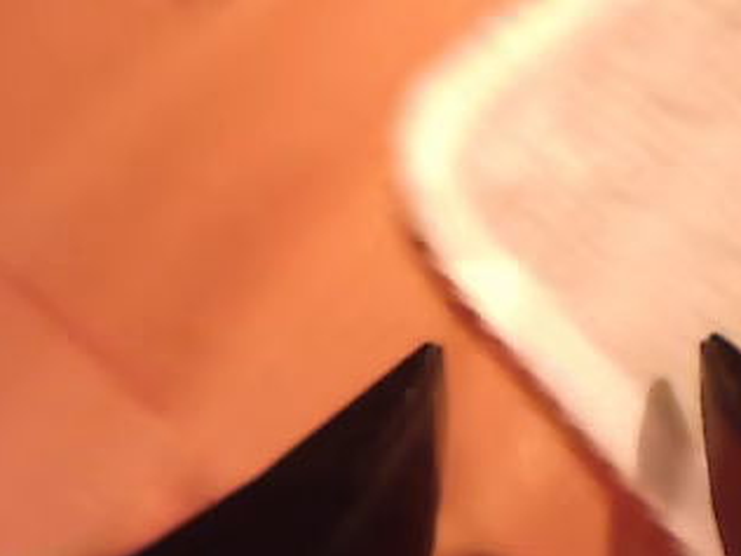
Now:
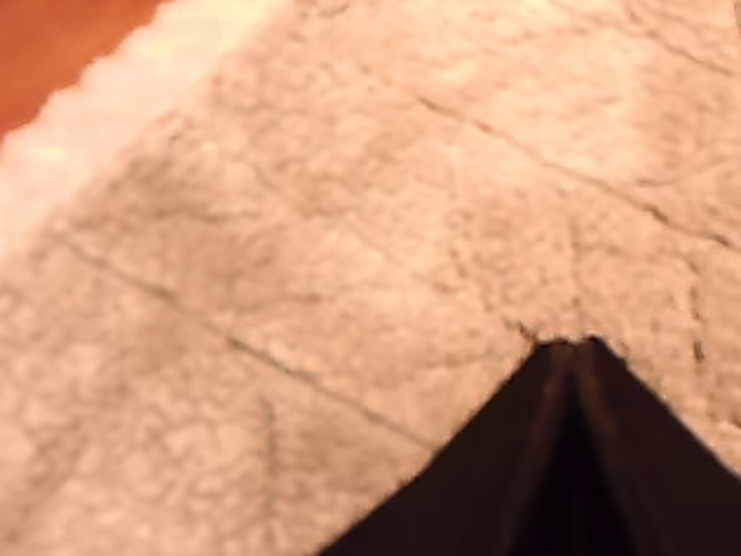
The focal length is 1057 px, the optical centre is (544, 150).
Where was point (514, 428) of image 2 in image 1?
on the gripper
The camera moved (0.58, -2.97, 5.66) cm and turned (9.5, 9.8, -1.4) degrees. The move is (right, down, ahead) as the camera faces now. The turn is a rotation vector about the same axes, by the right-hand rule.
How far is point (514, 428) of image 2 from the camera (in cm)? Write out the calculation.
Same point in image 1: it moves with the camera, so can't triangulate
Estimated depth ≈ 10.6 cm
